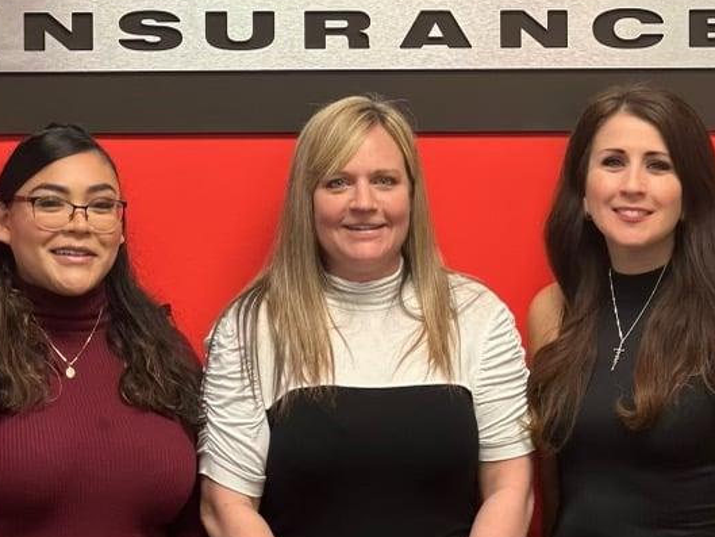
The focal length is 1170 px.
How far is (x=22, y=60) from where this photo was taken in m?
2.51

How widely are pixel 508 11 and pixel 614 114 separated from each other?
42cm

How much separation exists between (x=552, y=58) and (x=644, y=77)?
0.68 feet

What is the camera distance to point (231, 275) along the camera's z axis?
2.61 meters

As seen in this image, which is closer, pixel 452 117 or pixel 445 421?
pixel 445 421

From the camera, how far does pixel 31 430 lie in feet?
6.89

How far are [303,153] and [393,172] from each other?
18 cm

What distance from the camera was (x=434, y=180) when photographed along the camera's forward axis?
2.60 meters

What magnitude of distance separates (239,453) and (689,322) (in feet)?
2.83

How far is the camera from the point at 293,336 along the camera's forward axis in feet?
7.15

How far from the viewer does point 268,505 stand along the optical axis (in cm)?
220

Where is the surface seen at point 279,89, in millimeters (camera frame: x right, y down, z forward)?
(-172, -391, 2549)

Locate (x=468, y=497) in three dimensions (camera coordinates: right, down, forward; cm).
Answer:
(21, 42, 222)

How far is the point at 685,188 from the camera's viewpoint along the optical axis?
223cm

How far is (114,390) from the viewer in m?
2.20

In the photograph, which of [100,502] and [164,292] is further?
[164,292]

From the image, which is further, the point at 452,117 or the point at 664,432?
the point at 452,117

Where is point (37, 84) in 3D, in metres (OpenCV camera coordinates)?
(-0.70, -0.40, 2.52)

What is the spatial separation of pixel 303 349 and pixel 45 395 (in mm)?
478

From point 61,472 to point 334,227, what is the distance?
662 millimetres

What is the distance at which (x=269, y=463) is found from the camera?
217 centimetres
